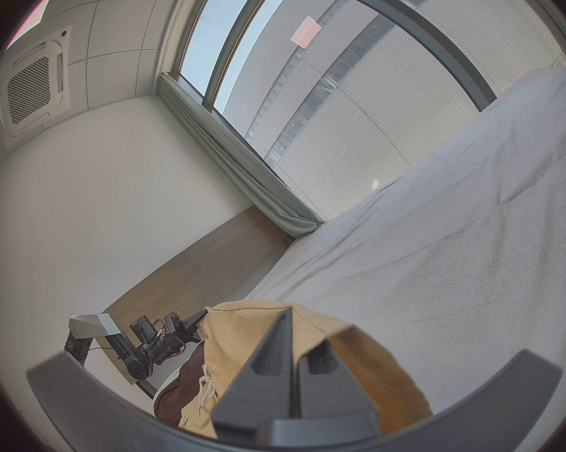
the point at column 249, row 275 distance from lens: 113.0 centimetres
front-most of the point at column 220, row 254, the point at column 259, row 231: the point at column 220, row 254
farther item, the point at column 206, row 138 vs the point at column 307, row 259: the point at column 206, row 138
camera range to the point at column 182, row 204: 115.8 centimetres
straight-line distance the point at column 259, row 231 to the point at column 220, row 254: 36.4 centimetres
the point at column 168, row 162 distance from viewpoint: 125.6 centimetres
